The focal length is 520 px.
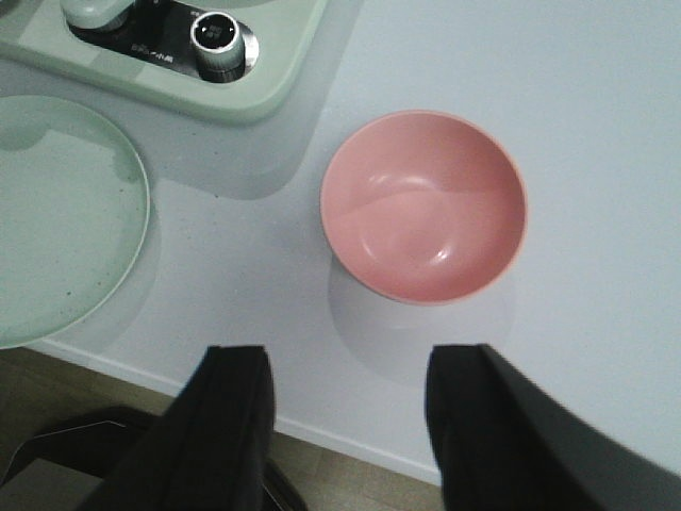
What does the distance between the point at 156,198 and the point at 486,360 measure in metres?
0.338

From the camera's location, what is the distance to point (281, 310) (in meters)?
0.376

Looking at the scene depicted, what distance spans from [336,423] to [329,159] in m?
0.195

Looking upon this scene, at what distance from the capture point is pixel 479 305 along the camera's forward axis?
38.1 cm

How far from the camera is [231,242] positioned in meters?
0.388

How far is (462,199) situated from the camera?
0.368m

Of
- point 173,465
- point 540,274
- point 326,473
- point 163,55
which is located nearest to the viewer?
point 173,465

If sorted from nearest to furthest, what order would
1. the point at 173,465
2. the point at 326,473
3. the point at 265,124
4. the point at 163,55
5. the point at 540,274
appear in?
1. the point at 173,465
2. the point at 163,55
3. the point at 540,274
4. the point at 265,124
5. the point at 326,473

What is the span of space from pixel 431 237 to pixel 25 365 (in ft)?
3.550

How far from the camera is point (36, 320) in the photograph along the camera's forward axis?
36.0 centimetres

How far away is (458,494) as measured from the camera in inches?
3.30

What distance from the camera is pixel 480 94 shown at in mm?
429

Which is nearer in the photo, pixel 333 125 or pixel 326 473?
pixel 333 125

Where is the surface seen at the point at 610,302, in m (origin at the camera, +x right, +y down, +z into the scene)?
(0.198, 0.043, 0.384)

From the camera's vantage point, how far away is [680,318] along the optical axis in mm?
382

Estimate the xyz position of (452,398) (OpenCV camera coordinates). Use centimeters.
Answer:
(2.1, 2.8, 9.4)

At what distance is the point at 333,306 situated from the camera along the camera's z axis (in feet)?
1.242

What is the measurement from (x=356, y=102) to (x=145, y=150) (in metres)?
0.170

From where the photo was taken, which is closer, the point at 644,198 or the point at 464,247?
the point at 464,247

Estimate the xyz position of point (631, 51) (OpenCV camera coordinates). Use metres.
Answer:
(0.248, -0.161, 0.445)

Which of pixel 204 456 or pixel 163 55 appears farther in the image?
pixel 163 55

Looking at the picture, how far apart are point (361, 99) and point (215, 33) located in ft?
0.424

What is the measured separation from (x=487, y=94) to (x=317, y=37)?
0.485 ft
